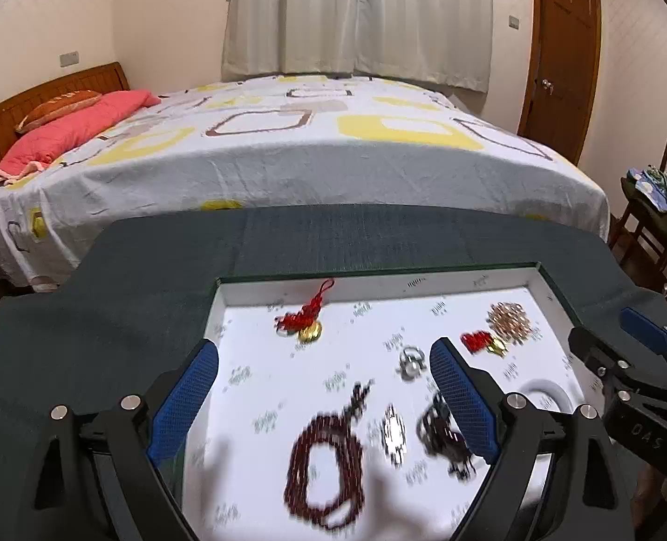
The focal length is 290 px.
How far is the bed at pixel (306, 160) from me, looking through this camera in centimetres?
Roughly 40.8cm from the viewpoint.
Which has the larger depth value, the spot at pixel (409, 362) or the dark green cloth at pixel (114, 300)?
I'd go with the dark green cloth at pixel (114, 300).
Depth to the spot at pixel (433, 361), please. (Unit: centimetres)
Looks like 11.0cm.
Let me know the depth of the spot at pixel (364, 504). (Unit: centimetres)
Depth: 13.3cm.
From this vantage point, how far off is the spot at pixel (309, 410) in centimetres?
Maybe 18.3cm.
How much distance separates the camera from the spot at pixel (102, 292) in centimetres?
The depth is 25.6cm.
